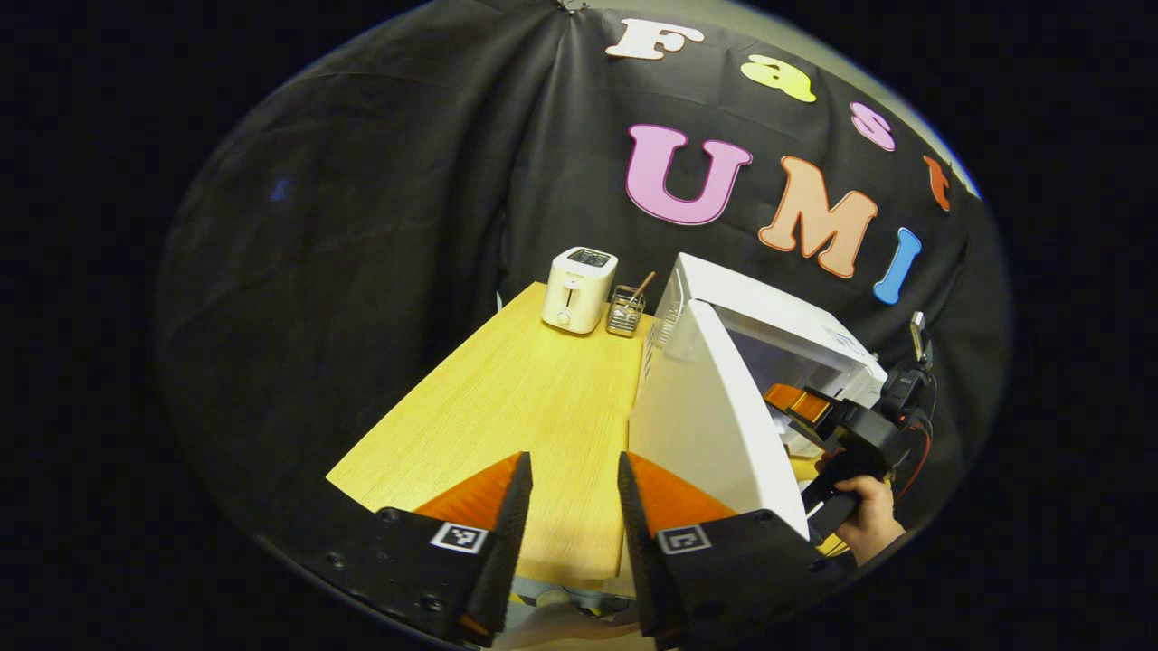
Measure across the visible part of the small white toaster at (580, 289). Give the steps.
Physical size ≈ 12.5 cm
Opposite edges: (548, 280), (606, 297)
Size in the image = √((606 − 548)² + (297 − 280)²) = 60 px
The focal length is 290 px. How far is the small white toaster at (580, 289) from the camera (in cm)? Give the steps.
Distance = focal length × physical size / size in the image = 290 × 12.5 / 60 = 60.4 cm
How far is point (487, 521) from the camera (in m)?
0.077
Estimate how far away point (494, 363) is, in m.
0.478
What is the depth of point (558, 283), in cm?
57.5
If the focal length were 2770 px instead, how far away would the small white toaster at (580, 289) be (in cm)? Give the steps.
Distance = focal length × physical size / size in the image = 2770 × 12.5 / 60 = 577.1 cm
